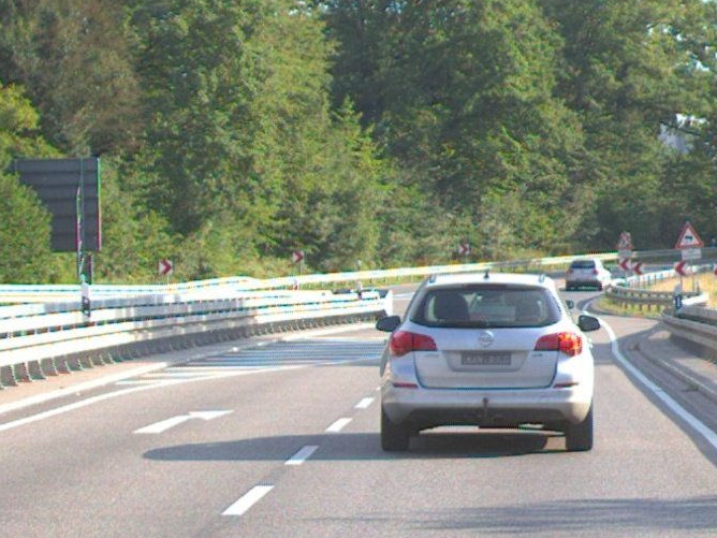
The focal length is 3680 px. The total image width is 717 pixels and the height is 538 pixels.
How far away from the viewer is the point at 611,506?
21433 millimetres

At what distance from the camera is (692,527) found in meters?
19.9

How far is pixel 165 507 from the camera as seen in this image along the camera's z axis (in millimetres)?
21207

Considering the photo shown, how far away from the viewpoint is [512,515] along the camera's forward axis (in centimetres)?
2050

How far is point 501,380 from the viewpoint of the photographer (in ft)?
95.4

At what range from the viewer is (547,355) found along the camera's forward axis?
29.2 m

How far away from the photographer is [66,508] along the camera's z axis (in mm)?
21171

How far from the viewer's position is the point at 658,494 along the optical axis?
2233cm

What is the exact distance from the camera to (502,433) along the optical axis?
29.1m
